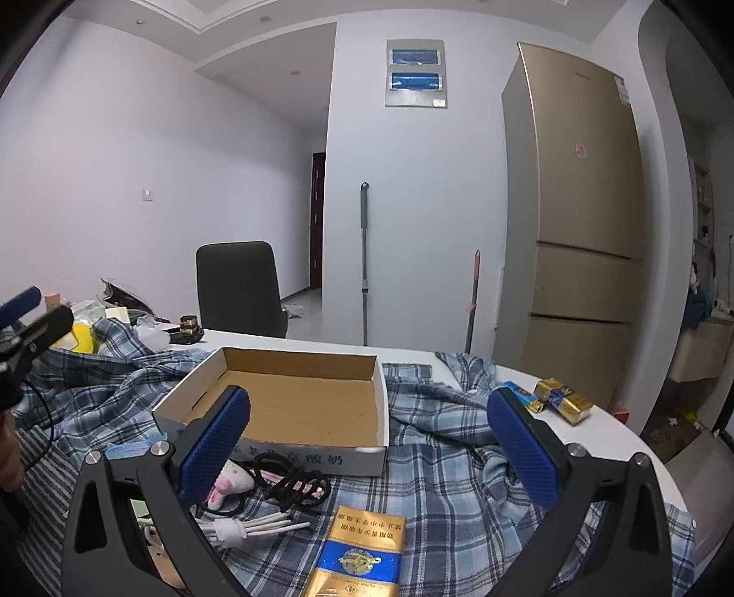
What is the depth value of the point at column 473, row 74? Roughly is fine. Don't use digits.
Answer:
one hundred six centimetres
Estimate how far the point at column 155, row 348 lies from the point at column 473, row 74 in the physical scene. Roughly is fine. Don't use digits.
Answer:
one hundred seventy-eight centimetres
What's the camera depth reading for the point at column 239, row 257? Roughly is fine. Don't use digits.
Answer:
one hundred eight centimetres
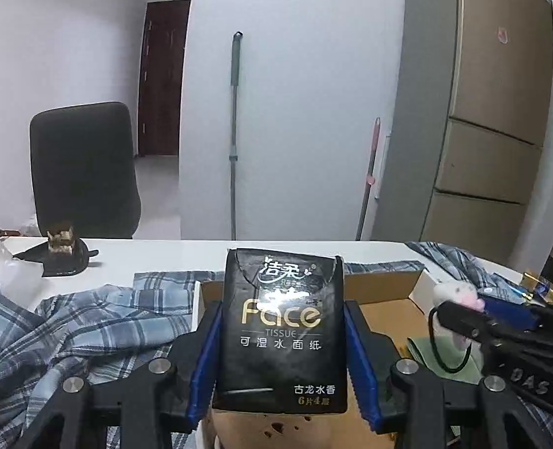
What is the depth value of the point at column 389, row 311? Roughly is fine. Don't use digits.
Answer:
thirty centimetres
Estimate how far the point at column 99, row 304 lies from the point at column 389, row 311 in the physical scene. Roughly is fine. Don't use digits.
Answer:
twenty-nine centimetres
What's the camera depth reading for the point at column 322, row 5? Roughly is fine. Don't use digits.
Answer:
one hundred six centimetres
